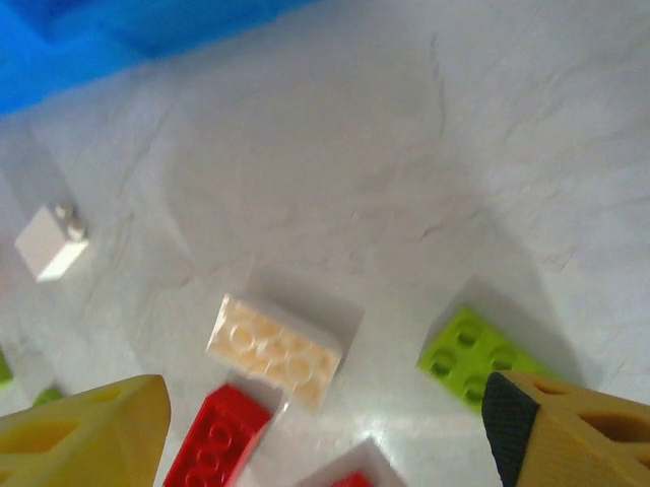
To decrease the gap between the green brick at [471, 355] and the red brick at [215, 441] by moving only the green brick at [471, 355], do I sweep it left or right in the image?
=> Left.
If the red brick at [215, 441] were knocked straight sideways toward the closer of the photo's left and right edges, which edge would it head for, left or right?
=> Left.
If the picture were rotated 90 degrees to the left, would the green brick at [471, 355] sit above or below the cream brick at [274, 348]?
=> Above.
